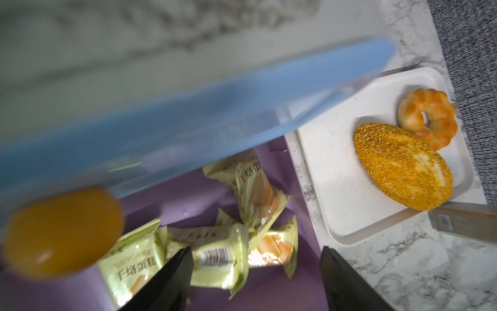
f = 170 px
* **left-right and up-down from the tool axis to the marble at (427, 269) (cm):** right 29, then down 19
* **jaw tips to the yellow-green packet at (135, 258) forward along the gripper's axis (cm):** 2
* **the yellow-green packet at (135, 258) side-to-side offset from the fingertips (cm):** left 9
* **forward distance from the fingertips along the tool axis to the marble at (427, 269) (cm):** 11
